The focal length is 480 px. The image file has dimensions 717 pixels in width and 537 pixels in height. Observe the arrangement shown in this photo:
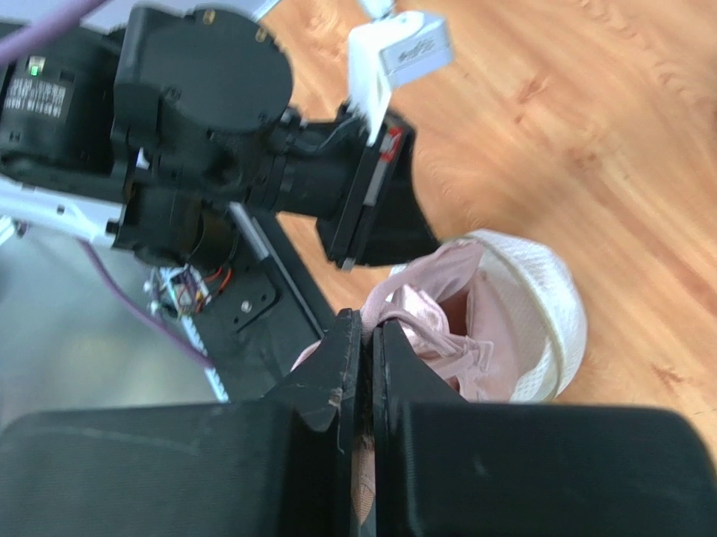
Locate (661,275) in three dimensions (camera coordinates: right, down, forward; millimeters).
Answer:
(247, 6, 382)

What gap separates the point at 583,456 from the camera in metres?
0.03

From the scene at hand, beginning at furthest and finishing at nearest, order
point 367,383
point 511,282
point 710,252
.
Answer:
1. point 710,252
2. point 511,282
3. point 367,383

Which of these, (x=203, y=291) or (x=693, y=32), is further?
(x=203, y=291)

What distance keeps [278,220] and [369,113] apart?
0.29 m

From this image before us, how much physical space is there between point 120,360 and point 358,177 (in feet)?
1.44

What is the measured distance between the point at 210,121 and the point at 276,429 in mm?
177

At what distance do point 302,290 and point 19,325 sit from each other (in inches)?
16.87

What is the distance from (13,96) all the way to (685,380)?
465mm

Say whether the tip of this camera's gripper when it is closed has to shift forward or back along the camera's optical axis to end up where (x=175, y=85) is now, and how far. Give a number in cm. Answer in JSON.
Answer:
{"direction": "forward", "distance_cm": 3.9}

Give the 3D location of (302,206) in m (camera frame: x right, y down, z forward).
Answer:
(-0.033, -0.037, 0.290)

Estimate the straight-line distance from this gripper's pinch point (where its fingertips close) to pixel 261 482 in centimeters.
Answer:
11.7

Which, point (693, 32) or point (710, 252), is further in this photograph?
point (693, 32)

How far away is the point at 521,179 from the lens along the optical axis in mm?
442

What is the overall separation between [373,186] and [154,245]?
9.12 inches

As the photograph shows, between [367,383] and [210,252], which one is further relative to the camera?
[210,252]

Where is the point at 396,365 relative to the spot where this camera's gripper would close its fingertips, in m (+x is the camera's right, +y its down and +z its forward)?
(0.004, 0.003, -0.052)

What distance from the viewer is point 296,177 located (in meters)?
0.28

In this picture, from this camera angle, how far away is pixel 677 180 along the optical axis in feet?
1.29

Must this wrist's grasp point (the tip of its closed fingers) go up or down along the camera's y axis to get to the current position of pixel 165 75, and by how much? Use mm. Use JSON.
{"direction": "up", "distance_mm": 91}

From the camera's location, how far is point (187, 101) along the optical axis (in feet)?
0.62

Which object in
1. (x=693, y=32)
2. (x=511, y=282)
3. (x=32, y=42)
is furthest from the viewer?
(x=693, y=32)

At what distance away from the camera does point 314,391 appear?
85 mm

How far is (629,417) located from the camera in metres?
0.03

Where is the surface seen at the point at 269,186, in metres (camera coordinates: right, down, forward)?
(-0.050, -0.047, 0.276)

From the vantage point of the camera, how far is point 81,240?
618mm

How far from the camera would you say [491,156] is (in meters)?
0.46
